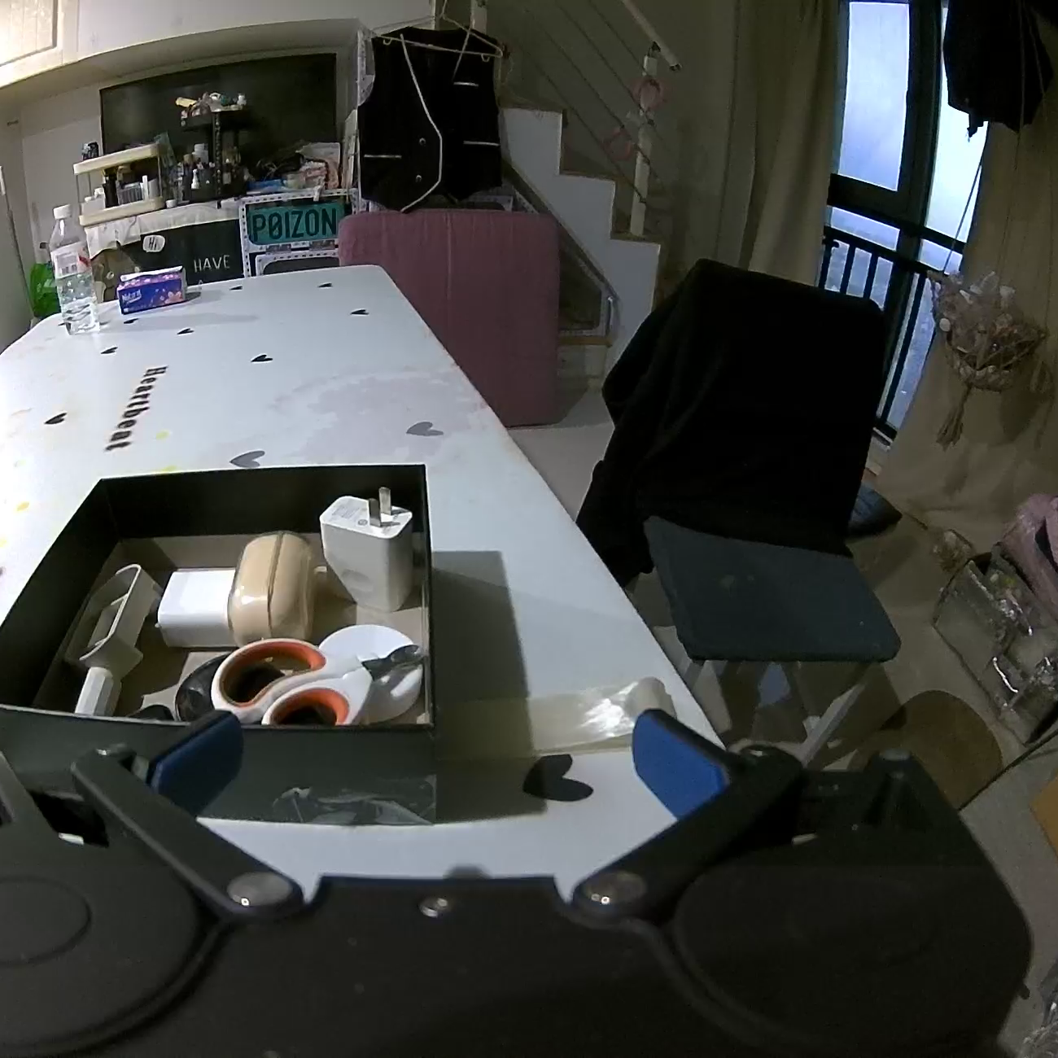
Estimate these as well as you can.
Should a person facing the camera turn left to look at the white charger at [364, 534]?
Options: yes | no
no
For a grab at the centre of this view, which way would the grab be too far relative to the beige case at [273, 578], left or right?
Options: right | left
right
